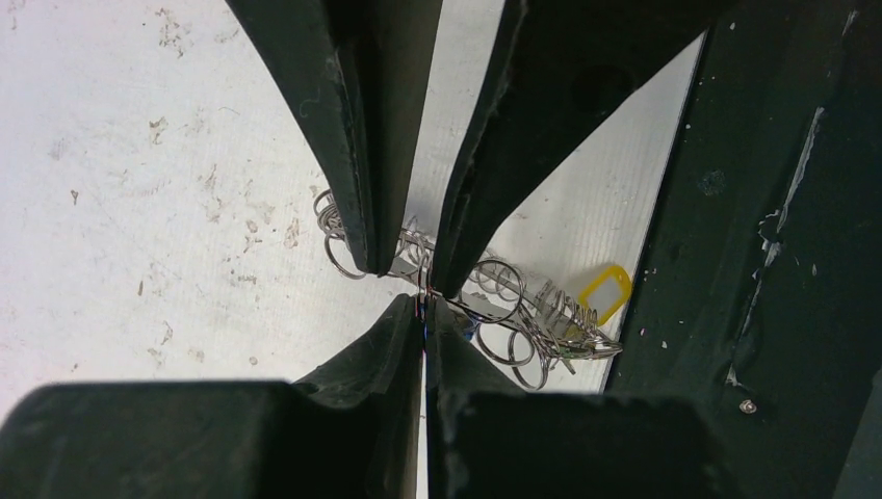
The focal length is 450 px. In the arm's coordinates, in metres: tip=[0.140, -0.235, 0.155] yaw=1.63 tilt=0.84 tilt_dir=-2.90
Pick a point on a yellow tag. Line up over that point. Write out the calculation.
Yellow tag: at (604, 295)
Where the gripper would land: (479, 267)
Gap right in the image ≈ 0.078 m
Gap up in the image ≈ -0.016 m
Image right, in the arm's axes = (cos(yaw), sin(yaw)) = (cos(1.63), sin(1.63)) = (-0.059, 0.998)
Image up, in the arm's axes = (-sin(yaw), cos(yaw)) = (-0.998, -0.059)
Move = gap right × image right + gap up × image up = 0.078 × (-0.059, 0.998) + (-0.016) × (-0.998, -0.059) = (0.011, 0.079) m
New position = tip + move = (0.140, -0.235) + (0.011, 0.079) = (0.151, -0.156) m
Distance to move = √(0.011² + 0.079²) = 0.080 m
Lined up to begin with (within 0.02 m)? 0.080 ≥ 0.02, so no
